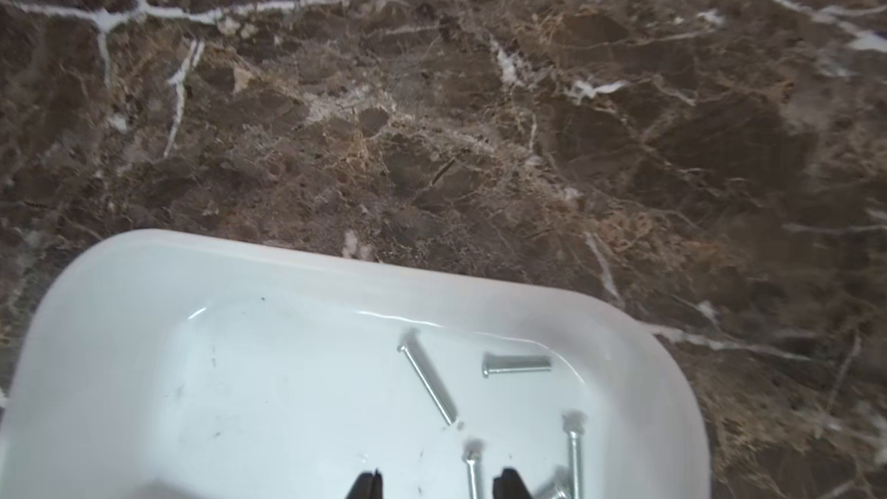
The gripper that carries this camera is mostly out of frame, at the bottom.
Fingertips to the screw located at (408, 345): how far?
A. 11 centimeters
B. 15 centimeters
C. 7 centimeters
A
